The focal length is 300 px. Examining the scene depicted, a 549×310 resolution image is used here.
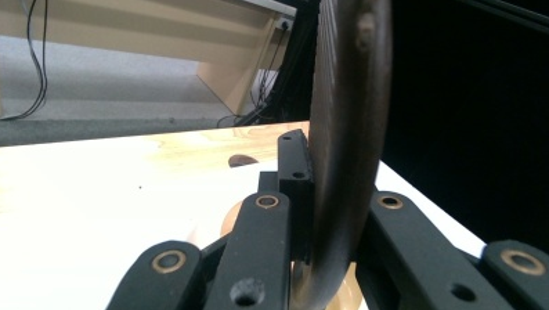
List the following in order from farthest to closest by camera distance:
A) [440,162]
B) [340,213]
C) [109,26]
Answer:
[109,26] > [440,162] > [340,213]

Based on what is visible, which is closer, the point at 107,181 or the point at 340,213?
the point at 340,213

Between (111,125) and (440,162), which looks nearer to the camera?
(440,162)

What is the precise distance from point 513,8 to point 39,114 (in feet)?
5.85

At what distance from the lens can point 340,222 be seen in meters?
0.07

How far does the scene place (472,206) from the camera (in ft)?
3.46

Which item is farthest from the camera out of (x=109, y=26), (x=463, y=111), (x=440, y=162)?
(x=109, y=26)

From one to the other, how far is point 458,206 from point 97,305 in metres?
1.20

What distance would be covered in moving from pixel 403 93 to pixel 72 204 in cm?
116.3

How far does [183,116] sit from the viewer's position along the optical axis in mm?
1667

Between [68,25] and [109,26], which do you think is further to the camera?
[109,26]

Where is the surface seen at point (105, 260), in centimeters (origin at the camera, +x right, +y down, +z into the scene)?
(-11.9, 7.5, 21.3)

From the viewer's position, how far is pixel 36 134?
1.19 m

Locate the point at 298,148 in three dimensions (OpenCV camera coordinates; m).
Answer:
(0.009, -0.002, 0.111)

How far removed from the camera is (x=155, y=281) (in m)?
0.05

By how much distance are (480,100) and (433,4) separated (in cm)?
37.0

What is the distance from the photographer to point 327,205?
0.221ft

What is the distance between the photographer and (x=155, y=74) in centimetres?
195.5

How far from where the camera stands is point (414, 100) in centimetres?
113.3

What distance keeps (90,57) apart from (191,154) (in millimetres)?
1862

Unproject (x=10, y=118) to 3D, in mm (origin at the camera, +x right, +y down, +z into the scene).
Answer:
(-1048, -145, 1196)

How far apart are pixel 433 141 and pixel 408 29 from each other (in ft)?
1.41

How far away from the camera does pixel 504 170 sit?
3.195 ft
